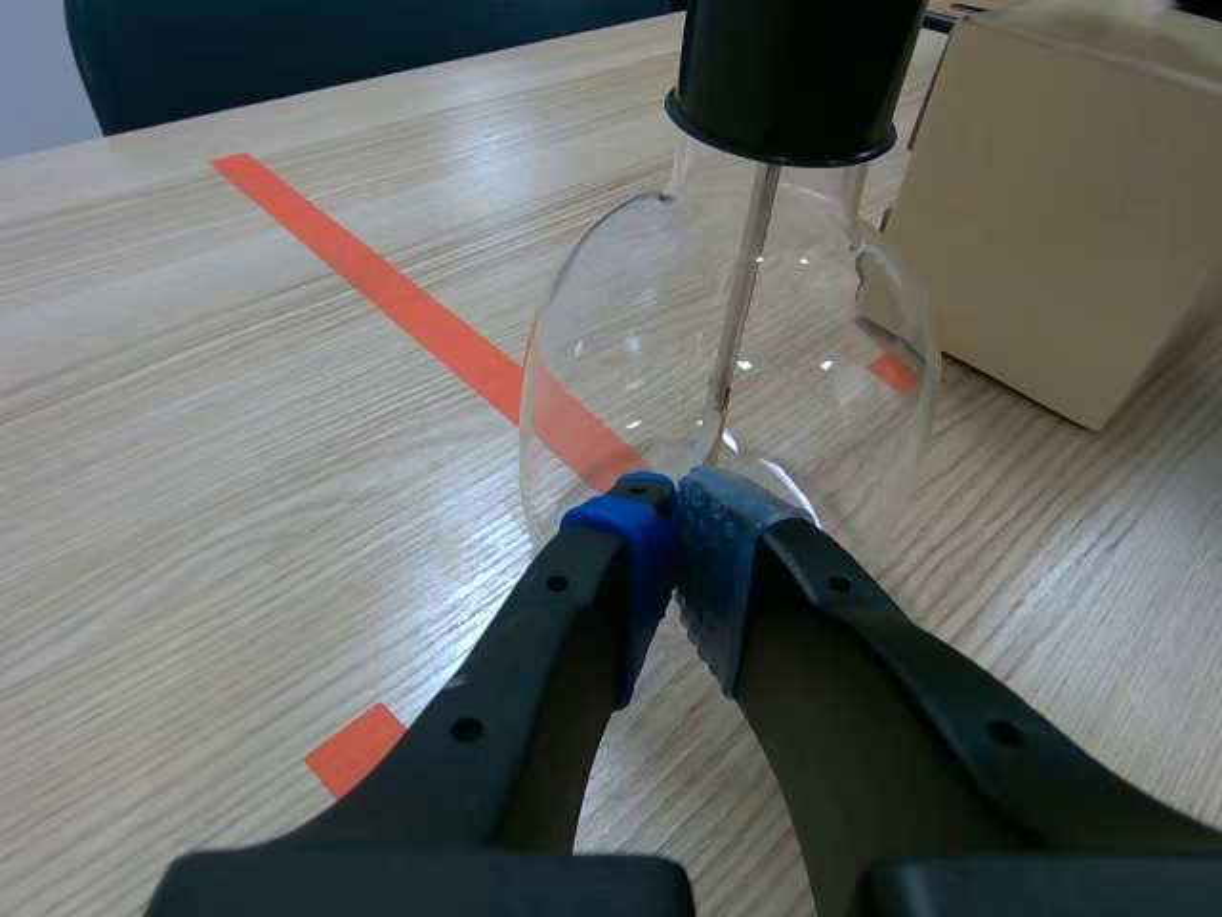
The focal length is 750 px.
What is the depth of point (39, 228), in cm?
32.1
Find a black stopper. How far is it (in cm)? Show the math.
Location: (787, 81)
Edges: (678, 83), (902, 83)
Size in the image = 902 − 678 = 224 px
Actual size ≈ 3.6 cm
Depth = focal length × actual size ÷ size in the image = 750 × 3.6 ÷ 224 = 12.1 cm
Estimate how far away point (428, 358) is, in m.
0.266
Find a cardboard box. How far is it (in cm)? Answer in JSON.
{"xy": [1054, 224], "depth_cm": 22.8}
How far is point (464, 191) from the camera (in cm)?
35.8
